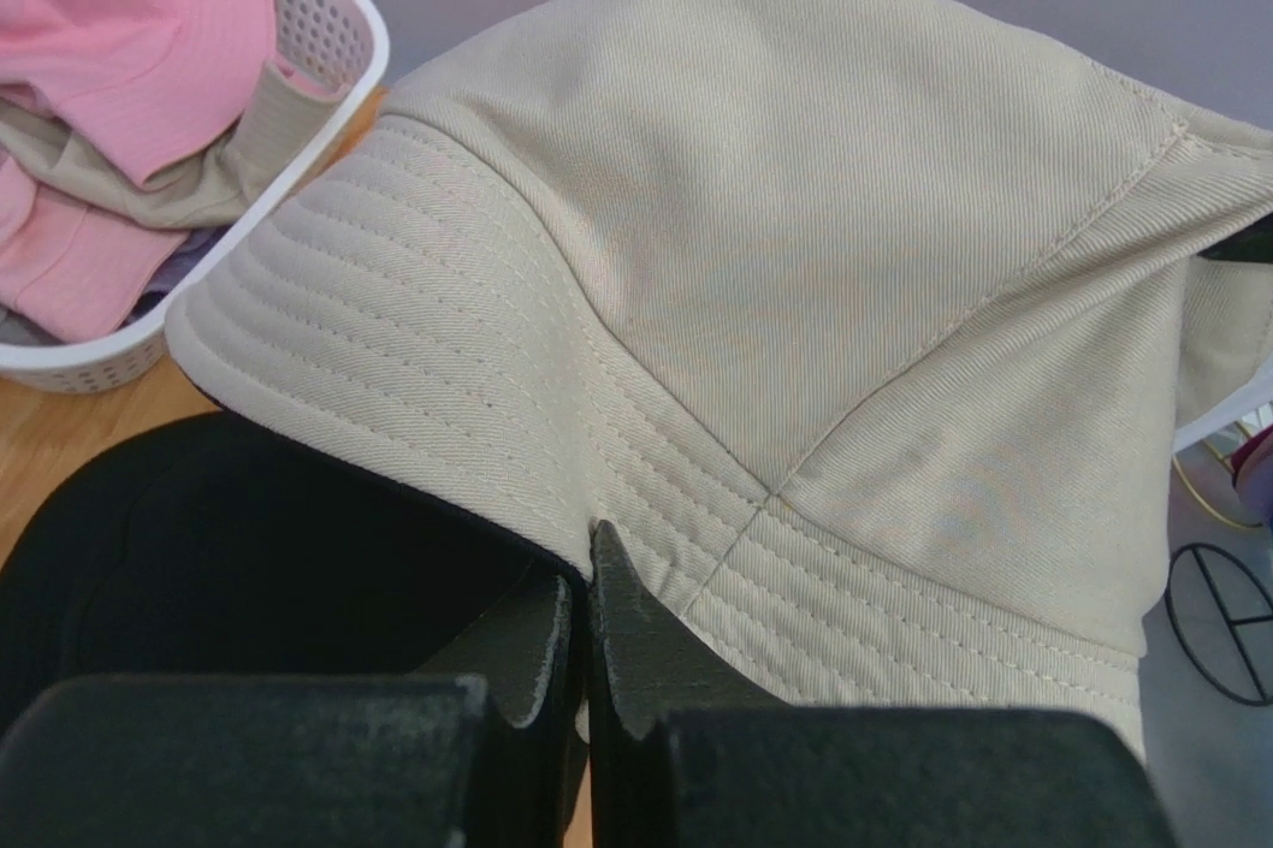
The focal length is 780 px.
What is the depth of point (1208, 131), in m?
0.12
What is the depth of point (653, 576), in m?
0.15
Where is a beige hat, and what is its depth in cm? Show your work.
Location: (727, 278)
Endpoints: (351, 156), (1168, 461)
Size in the image = √((1168 - 351)² + (461 - 156)²) = 872 px
Actual size ≈ 15.8 cm
Distance = focal length × actual size / size in the image = 780 × 15.8 / 872 = 14.1 cm
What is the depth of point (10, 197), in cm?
41.9
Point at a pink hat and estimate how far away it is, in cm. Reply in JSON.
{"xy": [59, 256], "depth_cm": 42.2}
